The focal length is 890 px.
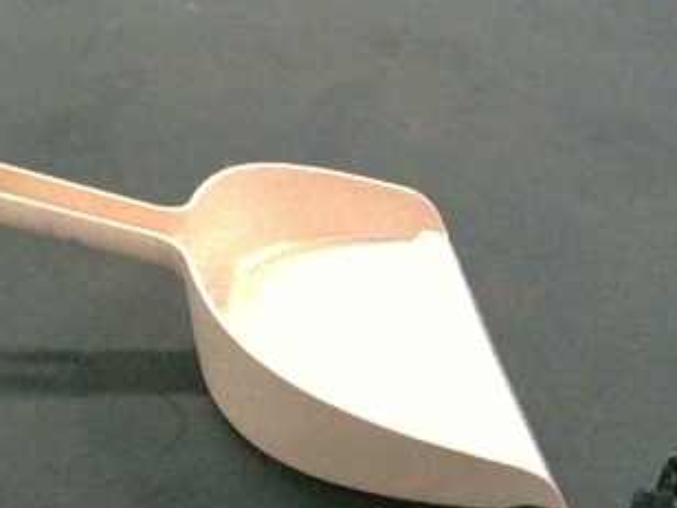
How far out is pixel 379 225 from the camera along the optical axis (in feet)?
1.877

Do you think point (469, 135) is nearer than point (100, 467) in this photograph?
No

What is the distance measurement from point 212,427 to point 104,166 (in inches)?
11.53

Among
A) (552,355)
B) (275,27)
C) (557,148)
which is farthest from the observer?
(275,27)

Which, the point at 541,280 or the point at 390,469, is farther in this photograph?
the point at 541,280

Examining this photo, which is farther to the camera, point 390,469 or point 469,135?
point 469,135

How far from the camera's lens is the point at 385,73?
2.880ft

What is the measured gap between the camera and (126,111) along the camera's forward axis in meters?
0.747

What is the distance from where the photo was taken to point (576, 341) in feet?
1.636

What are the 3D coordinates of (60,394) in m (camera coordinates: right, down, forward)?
(-0.134, 0.068, 0.417)

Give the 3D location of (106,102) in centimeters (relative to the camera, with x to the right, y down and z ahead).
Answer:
(-20.2, -13.3, 75.7)

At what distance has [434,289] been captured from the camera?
0.527 meters

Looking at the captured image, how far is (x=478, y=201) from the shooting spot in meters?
0.643

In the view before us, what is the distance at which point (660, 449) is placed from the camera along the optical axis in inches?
16.88

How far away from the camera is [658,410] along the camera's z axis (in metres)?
0.453

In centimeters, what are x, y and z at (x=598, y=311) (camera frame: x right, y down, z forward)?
(14.5, 3.2, 52.5)

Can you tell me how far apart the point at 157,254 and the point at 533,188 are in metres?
0.354

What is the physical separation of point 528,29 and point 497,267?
539 millimetres

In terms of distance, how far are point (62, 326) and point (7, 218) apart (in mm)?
119

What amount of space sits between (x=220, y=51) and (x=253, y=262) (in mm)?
463

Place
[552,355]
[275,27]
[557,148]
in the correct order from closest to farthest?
[552,355], [557,148], [275,27]

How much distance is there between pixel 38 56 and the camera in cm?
84.5

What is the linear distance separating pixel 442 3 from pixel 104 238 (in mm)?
819
